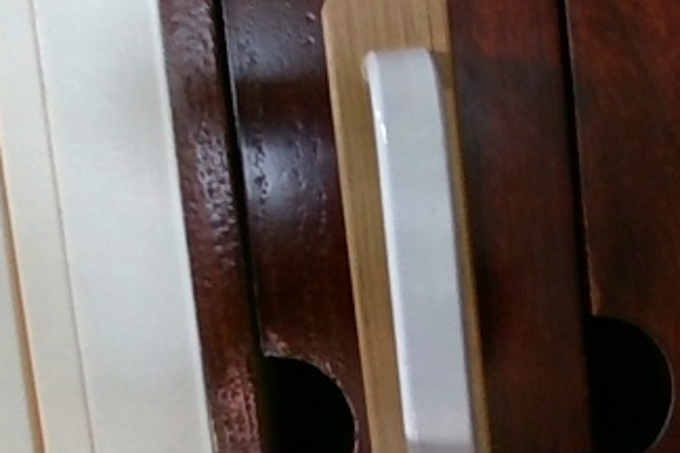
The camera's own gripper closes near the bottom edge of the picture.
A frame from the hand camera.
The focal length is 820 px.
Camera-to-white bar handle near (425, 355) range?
6.5 in.
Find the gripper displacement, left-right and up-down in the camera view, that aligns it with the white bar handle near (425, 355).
0.5 in to the right, 0.6 in up.
